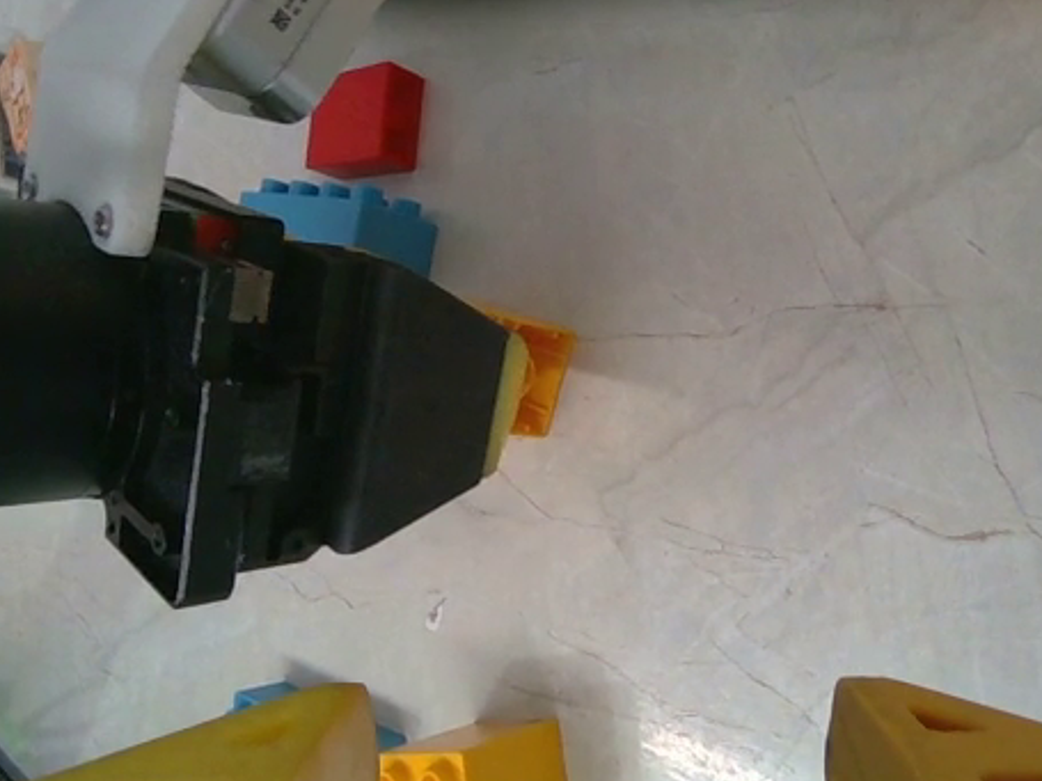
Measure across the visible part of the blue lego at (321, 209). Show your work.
Actual size ~ 6.1 cm
Edges: (259, 191), (435, 242)
Size in pixels = sqrt((435 - 259)**2 + (242 - 191)**2) = 183 px
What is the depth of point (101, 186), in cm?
15.0
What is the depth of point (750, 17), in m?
0.229
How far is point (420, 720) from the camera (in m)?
0.275
